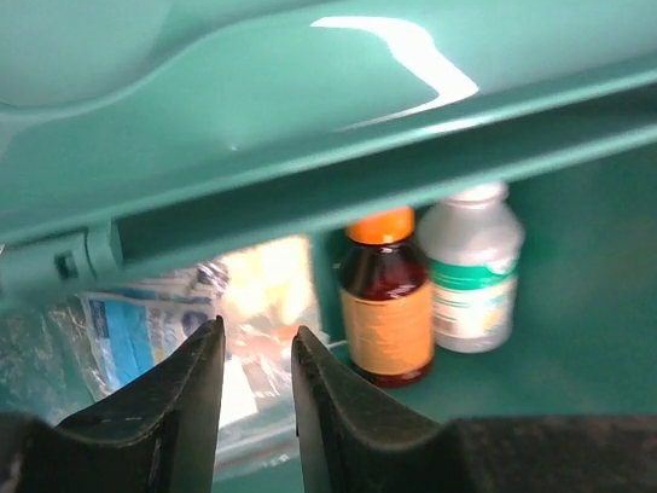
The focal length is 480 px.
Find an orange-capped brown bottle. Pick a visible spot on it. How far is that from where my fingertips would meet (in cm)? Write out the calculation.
Where the fingertips would meet: at (255, 332), depth ≈ 14.9 cm
Orange-capped brown bottle: at (382, 274), depth ≈ 20.9 cm
Forward = object depth - fingertip depth = 20.9 - 14.9 = 6.0 cm
Right of the fingertips ≈ 5.5 cm
Down from the fingertips ≈ -1.7 cm
Distance = √(forward² + right² + down²) = √(6.0² + 5.5² + (-1.7)²) = 8.3 cm
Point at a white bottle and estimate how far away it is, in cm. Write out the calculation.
Pixel: (470, 235)
Edges: (431, 276), (517, 262)
Apparent span = √((517 - 431)² + (276 - 262)²) = 87 px
Real span ≈ 4.0 cm
Depth = focal length · real span / apparent span = 480 · 4.0 / 87 = 22.1 cm
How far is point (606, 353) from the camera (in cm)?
20.5
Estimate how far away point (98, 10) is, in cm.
8.9
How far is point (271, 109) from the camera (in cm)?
9.2
